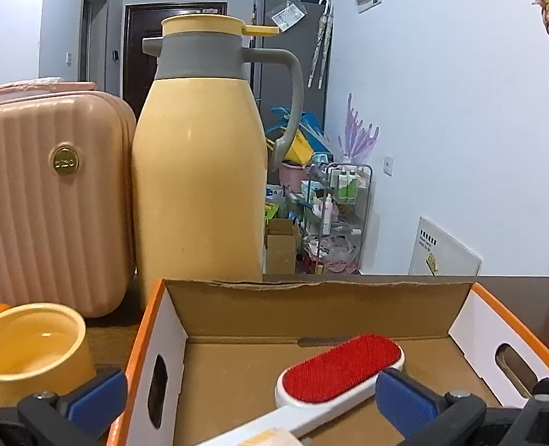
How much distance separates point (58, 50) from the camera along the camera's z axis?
2339 mm

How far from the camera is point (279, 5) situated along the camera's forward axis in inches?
102.24

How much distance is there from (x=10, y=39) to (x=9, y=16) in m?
0.174

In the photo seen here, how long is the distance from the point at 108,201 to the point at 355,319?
0.264m

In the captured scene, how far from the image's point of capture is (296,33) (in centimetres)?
268.7

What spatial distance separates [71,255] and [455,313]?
0.404 m

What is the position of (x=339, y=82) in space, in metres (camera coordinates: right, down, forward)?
(0.447, -0.972, 2.534)

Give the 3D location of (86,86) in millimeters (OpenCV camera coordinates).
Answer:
(-199, -154, 372)

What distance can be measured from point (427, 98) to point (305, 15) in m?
1.633

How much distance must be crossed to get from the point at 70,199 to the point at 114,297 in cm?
11.0

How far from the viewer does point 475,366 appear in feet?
1.111

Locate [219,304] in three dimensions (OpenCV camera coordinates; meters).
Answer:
(-0.051, 0.075, 0.353)

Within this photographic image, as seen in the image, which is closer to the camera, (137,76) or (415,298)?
(415,298)

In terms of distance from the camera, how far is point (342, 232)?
2099 mm

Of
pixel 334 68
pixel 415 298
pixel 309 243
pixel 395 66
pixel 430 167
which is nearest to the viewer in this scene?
pixel 415 298

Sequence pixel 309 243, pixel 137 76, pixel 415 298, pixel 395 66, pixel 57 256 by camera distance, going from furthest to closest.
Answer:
pixel 137 76, pixel 309 243, pixel 395 66, pixel 415 298, pixel 57 256

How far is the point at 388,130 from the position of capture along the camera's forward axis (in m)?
1.819

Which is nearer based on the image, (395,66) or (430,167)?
(430,167)

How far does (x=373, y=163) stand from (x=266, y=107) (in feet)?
3.787

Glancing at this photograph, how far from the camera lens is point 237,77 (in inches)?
14.11

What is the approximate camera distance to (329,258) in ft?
7.011

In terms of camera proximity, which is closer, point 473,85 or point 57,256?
point 57,256

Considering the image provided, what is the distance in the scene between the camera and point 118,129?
33.8 cm
